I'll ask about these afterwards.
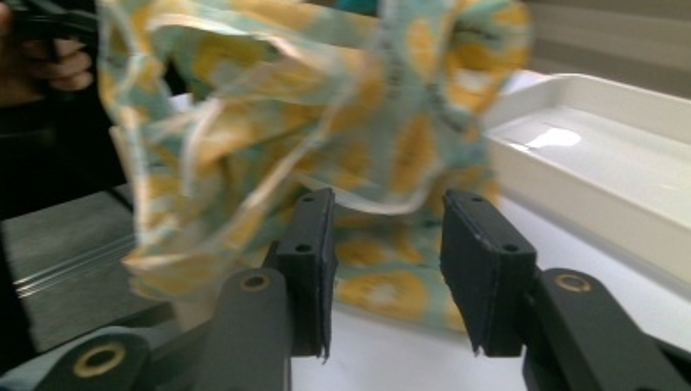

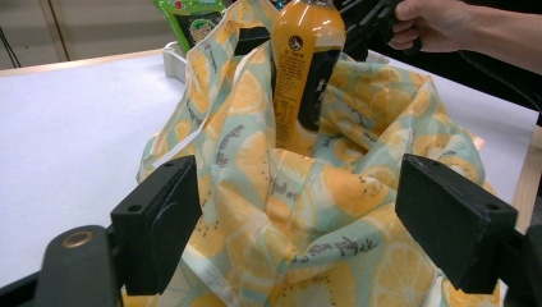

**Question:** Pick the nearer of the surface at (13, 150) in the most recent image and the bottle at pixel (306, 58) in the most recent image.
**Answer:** the bottle at pixel (306, 58) in the most recent image

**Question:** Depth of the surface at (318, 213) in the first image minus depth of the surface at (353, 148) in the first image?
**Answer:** about -3.8 inches

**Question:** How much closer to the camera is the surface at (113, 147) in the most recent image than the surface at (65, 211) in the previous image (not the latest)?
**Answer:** 49.2 inches

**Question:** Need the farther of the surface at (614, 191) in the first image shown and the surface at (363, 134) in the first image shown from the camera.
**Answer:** the surface at (614, 191) in the first image shown

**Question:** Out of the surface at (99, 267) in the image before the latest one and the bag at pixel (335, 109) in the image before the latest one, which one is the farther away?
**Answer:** the surface at (99, 267) in the image before the latest one

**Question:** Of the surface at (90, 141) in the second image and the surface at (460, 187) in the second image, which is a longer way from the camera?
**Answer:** the surface at (90, 141) in the second image

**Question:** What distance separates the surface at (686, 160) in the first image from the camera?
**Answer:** about 12.9 inches

